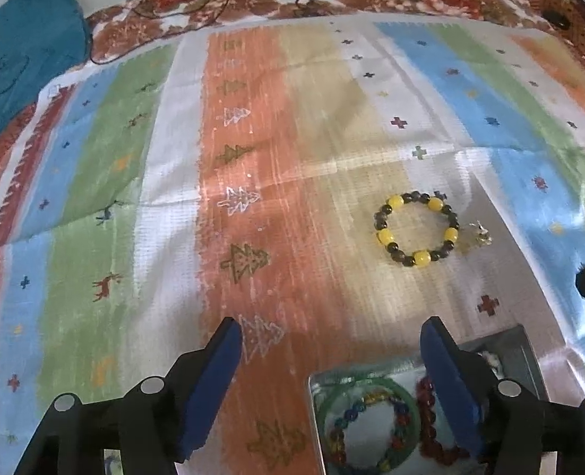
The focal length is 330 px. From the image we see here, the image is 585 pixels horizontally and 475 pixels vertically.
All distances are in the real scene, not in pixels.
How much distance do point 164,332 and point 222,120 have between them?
0.256m

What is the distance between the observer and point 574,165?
307 mm

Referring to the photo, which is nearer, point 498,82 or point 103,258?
point 103,258

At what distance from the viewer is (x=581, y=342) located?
0.632 ft

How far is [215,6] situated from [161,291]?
661 millimetres

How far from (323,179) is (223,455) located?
25.7 cm

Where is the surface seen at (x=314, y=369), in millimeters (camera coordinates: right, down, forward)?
(15, 97, 225)

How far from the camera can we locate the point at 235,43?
49.0 centimetres

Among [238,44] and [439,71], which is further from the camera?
[238,44]

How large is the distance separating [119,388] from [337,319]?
18.8 centimetres

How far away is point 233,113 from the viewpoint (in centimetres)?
38.3

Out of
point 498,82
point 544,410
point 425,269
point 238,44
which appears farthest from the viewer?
point 238,44

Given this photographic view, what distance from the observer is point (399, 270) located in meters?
0.260

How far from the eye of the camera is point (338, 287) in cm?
25.8

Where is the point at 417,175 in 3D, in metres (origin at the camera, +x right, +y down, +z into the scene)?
(0.125, -0.063, 0.308)

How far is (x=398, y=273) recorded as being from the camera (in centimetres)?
25.9

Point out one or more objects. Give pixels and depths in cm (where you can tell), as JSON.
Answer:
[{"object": "dark red bracelet", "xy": [427, 421]}, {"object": "small charm", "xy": [482, 237], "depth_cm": 26.4}]

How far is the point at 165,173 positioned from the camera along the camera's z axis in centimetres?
33.4
